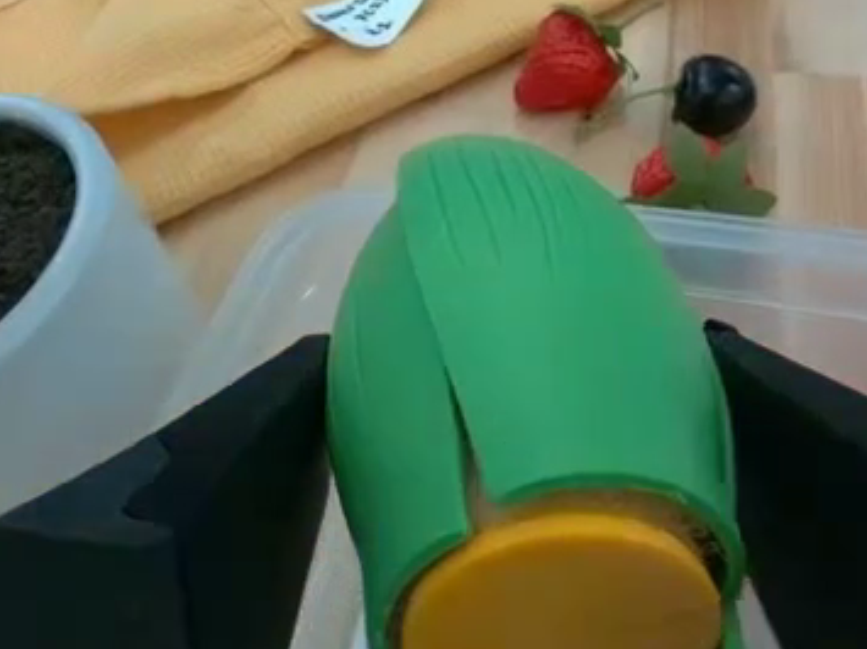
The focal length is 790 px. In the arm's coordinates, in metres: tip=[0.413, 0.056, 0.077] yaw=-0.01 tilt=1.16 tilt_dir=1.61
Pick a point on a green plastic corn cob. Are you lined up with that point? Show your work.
Green plastic corn cob: pixel (531, 398)
Spot straight below the gripper: (508, 366)
Gap right in the picture ≈ 0.002 m
Gap up in the picture ≈ -0.023 m
Picture right, in the arm's axes = (cos(yaw), sin(yaw)) = (cos(-0.01), sin(-0.01)) = (1.000, -0.010)
Picture up, in the arm's axes = (-sin(yaw), cos(yaw)) = (0.010, 1.000)
Move = gap right · picture right + gap up · picture up = 0.002 · (1.000, -0.010) + (-0.023) · (0.010, 1.000) = (0.002, -0.023) m
Goal = tip + move = (0.413, 0.056) + (0.002, -0.023) = (0.415, 0.033) m
Length of the move = √(0.002² + (-0.023)²) = 0.023 m
Lined up (within 0.02 m)? 0.023 ≥ 0.02, so no
